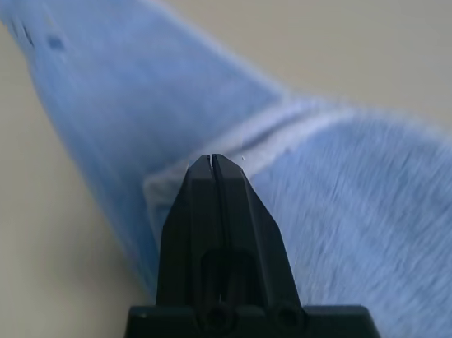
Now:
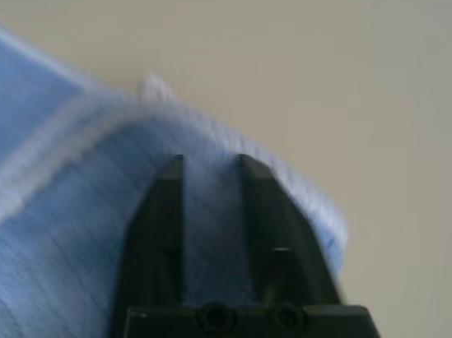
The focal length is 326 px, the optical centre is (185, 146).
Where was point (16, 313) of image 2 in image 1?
hidden
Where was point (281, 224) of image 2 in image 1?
on the gripper
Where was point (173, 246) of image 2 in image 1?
on the gripper
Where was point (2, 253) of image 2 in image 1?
hidden
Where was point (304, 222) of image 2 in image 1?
on the gripper
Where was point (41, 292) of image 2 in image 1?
hidden
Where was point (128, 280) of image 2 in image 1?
on the gripper
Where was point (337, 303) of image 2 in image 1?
on the gripper
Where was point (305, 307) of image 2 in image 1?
on the gripper
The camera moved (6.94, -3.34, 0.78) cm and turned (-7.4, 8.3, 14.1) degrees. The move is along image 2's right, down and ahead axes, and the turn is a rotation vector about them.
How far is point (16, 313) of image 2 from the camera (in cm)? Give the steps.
Match in image 1: hidden, so can't triangulate
Estimated depth ≈ 11.9 cm
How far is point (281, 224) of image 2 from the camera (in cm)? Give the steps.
Match in image 1: it moves with the camera, so can't triangulate
Estimated depth ≈ 8.9 cm
